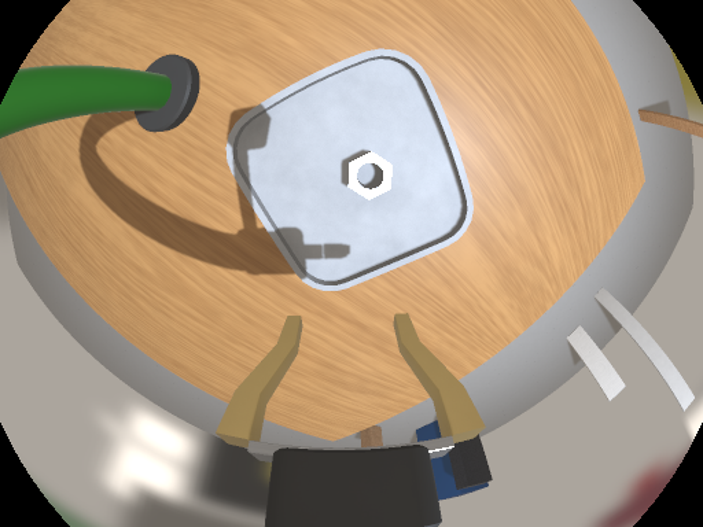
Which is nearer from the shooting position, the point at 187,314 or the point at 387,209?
the point at 387,209

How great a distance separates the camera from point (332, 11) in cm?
13.8

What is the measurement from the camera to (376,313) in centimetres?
31.1

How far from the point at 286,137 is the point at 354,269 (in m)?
0.16

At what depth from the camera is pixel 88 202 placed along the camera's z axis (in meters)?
0.21

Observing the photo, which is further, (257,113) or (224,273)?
(224,273)

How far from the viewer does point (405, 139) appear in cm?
20.4

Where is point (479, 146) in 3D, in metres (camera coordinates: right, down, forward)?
(0.135, -0.124, 0.207)

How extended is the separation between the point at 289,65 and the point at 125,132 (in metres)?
0.23

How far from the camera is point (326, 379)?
0.39 meters

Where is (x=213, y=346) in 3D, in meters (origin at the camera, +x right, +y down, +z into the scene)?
(-0.236, 0.142, 0.347)

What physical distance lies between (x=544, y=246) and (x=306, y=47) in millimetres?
380

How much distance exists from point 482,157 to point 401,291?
0.19 m

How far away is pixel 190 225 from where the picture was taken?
24.3cm

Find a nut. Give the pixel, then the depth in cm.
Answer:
[381,185], 20.7 cm

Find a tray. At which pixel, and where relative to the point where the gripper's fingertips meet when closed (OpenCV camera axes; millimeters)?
(313, 157), offset (-34, -141, 51)

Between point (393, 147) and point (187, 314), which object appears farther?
point (187, 314)

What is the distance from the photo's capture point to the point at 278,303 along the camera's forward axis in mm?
300

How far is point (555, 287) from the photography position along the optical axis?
30.3cm
